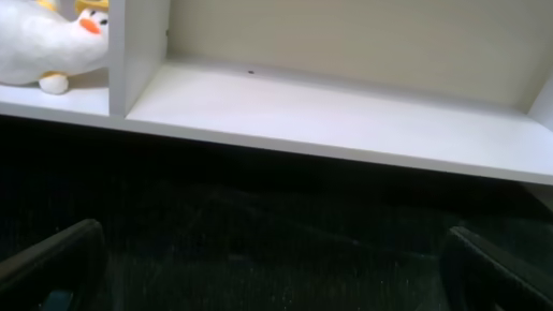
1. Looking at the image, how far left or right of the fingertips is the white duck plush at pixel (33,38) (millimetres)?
204 millimetres left
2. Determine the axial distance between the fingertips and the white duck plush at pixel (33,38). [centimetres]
18.7 centimetres
